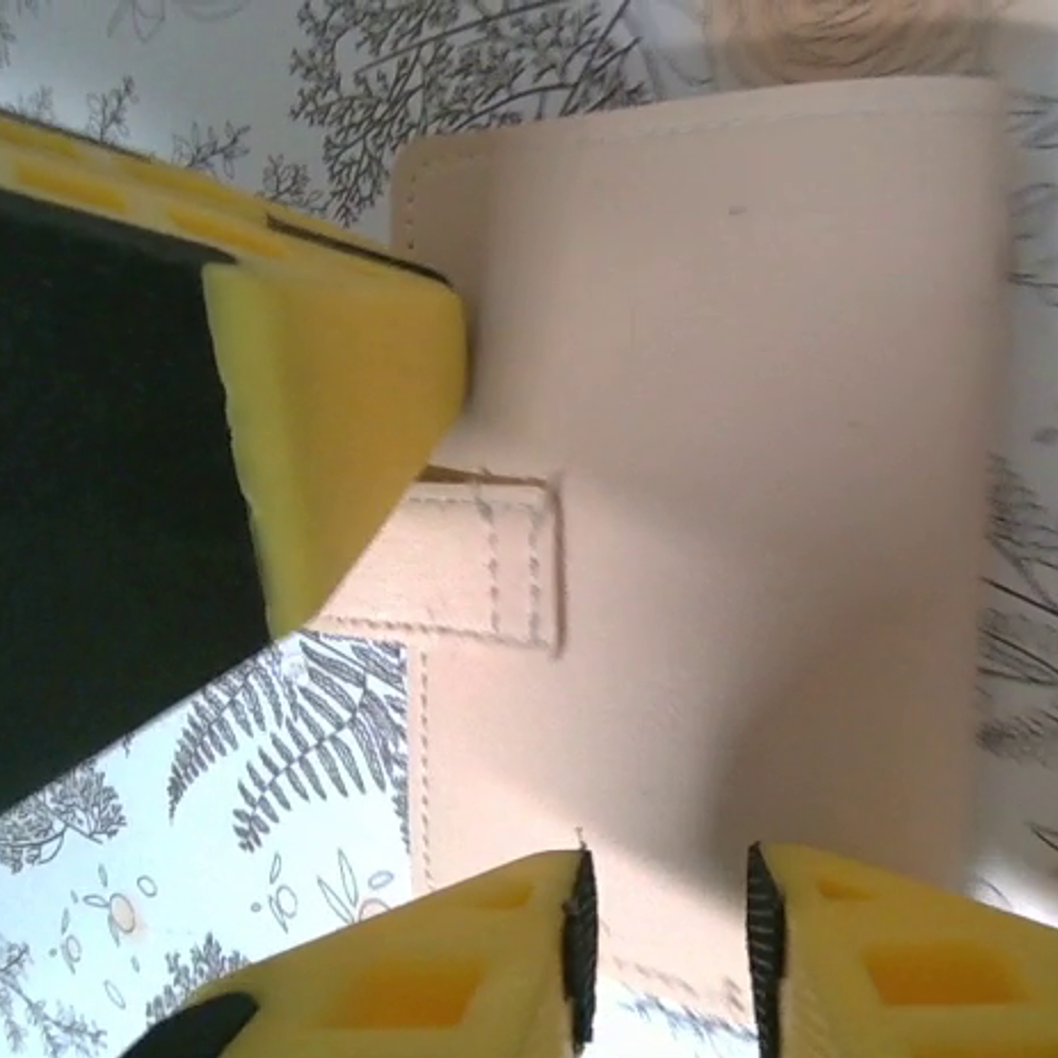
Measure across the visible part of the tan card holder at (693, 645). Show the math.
Actual size ≈ 12.0 cm
Opposite edges: (631, 982), (688, 101)
Apparent size = sqrt((688 - 631)^2 + (982 - 101)^2) = 883 px
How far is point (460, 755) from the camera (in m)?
0.14
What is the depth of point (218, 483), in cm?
7.3
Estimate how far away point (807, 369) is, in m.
0.10
